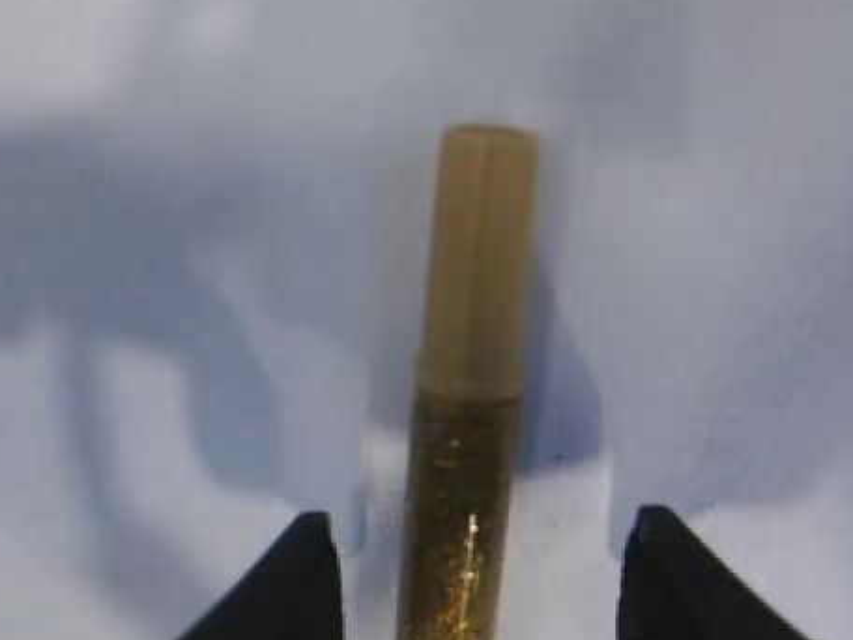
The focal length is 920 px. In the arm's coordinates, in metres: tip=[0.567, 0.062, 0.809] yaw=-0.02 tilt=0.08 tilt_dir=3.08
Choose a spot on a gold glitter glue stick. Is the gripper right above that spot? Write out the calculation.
Gold glitter glue stick: at (451, 624)
Spot straight below the gripper: (474, 535)
Gap right in the picture ~ -0.003 m
Gap up in the picture ~ -0.013 m
Picture right, in the arm's axes = (cos(yaw), sin(yaw)) = (cos(-0.02), sin(-0.02)) = (1.000, -0.020)
Picture up, in the arm's axes = (-sin(yaw), cos(yaw)) = (0.020, 1.000)
Move = gap right * picture right + gap up * picture up = -0.003 * (1.000, -0.020) + (-0.013) * (0.020, 1.000) = (-0.003, -0.013) m
Target = tip + move = (0.567, 0.062) + (-0.003, -0.013) = (0.564, 0.049) m
Length of the move = sqrt((-0.003)**2 + (-0.013)**2) = 0.013 m
Lined up (within 0.02 m)? 0.013 < 0.02, so yes
